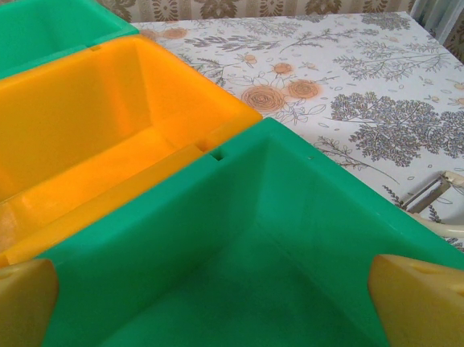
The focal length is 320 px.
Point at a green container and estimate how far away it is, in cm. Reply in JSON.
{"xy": [248, 251], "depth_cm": 18.5}
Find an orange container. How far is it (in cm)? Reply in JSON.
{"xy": [57, 142], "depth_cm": 21.2}
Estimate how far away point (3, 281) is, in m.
0.075
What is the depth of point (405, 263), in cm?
8.2
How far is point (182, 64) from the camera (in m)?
0.185
